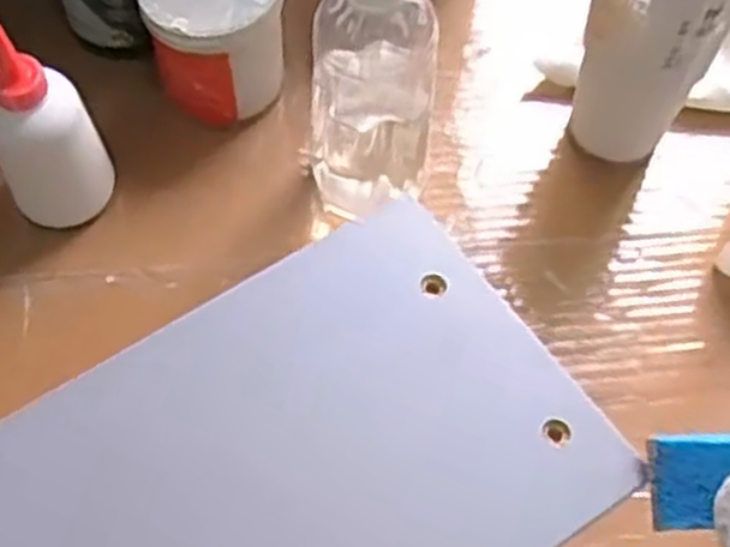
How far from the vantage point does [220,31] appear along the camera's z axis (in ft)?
1.789

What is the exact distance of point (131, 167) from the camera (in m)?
0.597

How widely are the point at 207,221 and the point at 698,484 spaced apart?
1.180ft

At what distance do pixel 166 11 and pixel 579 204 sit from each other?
280mm

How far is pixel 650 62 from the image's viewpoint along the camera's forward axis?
0.514 m

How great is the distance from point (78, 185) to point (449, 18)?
0.316 metres

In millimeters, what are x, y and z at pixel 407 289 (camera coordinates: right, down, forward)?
(14, 6, 333)

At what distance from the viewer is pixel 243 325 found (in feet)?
1.064

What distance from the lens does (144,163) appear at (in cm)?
60.2

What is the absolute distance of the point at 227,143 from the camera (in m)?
0.616

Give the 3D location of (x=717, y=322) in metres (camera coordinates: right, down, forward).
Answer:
(0.204, 0.029, 0.581)

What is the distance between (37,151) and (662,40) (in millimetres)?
330

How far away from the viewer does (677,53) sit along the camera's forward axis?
504 millimetres

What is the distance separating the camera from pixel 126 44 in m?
0.626

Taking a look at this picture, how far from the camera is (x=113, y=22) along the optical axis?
0.606 metres

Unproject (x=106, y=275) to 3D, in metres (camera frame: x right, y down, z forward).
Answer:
(-0.156, 0.001, 0.561)
